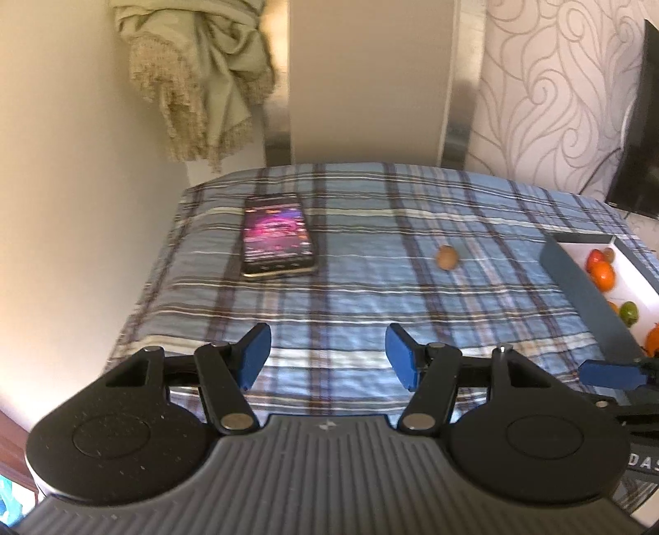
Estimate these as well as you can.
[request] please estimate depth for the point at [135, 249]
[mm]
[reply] 410 mm.
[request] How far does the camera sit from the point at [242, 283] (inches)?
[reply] 11.3 in.
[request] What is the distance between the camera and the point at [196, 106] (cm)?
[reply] 34.3 cm.
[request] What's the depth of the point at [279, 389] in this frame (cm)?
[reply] 20.3 cm.
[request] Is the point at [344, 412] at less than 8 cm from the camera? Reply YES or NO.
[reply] NO.
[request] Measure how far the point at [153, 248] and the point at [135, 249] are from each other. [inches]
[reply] 2.2 in.
